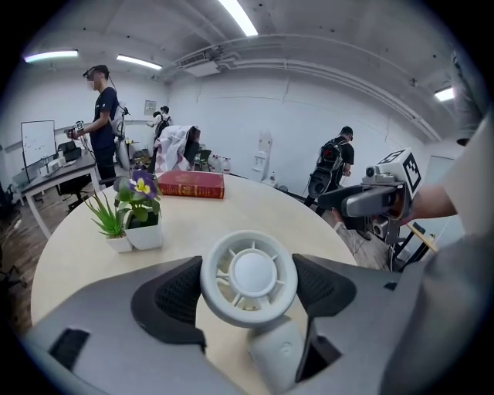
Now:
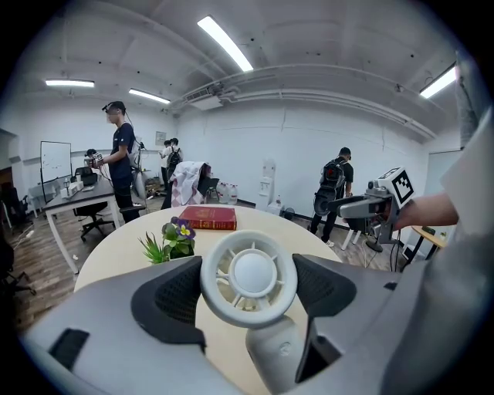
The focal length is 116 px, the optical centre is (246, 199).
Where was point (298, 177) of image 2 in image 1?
[295, 154]
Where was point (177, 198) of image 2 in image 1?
[161, 166]
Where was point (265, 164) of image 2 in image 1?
[261, 137]
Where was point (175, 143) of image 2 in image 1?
[165, 112]
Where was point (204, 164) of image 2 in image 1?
[193, 128]
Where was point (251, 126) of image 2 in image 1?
[249, 95]
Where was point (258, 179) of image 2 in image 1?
[252, 153]
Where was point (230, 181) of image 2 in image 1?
[223, 154]
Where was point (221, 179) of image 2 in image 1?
[214, 151]
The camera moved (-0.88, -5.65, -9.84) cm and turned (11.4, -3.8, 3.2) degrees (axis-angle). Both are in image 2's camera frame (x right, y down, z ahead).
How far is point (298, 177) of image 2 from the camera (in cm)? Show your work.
In image 1: (295, 154)
Lens distortion: small
With the camera's turn undone = (295, 154) rotated by (-11.4, 3.8, -3.2) degrees = (299, 175)
Parallax in y = 175 - 177 = -2 px, too small to triangulate
Depth by eye ≈ 256.6 cm
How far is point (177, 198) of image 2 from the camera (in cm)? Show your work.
In image 1: (161, 166)
Lens distortion: too large to triangulate
Depth by eye ≈ 102.4 cm
